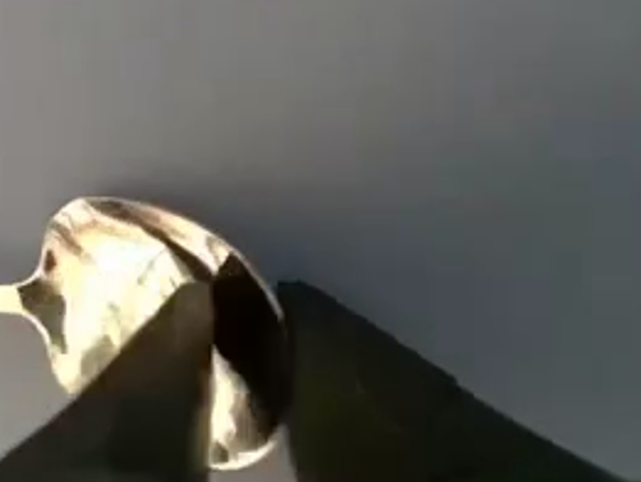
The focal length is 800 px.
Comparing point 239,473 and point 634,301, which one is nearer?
point 634,301

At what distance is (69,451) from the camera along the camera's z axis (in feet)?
0.198

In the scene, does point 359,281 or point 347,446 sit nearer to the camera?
point 347,446

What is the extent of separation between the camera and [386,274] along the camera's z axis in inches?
4.05

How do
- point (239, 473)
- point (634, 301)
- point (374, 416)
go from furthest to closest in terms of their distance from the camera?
point (239, 473), point (634, 301), point (374, 416)

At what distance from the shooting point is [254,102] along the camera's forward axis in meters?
0.103

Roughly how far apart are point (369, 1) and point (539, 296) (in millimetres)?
39

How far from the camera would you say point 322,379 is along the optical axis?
86 millimetres

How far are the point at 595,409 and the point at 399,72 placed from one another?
4.4cm

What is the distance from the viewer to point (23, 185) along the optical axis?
121 mm

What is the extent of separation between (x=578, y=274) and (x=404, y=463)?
0.125ft

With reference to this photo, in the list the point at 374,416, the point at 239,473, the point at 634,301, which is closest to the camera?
the point at 374,416

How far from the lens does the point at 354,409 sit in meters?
0.077

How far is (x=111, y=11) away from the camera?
107 mm

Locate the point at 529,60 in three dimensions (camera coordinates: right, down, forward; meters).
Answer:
(0.022, -0.020, 0.090)

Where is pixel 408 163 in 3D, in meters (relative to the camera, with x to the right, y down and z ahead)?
(0.010, -0.009, 0.098)

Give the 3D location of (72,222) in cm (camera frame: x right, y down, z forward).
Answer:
(-3.7, -0.3, 11.5)

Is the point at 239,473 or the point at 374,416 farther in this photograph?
the point at 239,473

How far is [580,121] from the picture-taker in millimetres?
90

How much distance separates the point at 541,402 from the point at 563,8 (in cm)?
4.5

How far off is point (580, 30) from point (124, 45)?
0.191ft

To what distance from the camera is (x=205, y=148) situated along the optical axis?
10.7 cm

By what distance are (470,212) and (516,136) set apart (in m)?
0.010
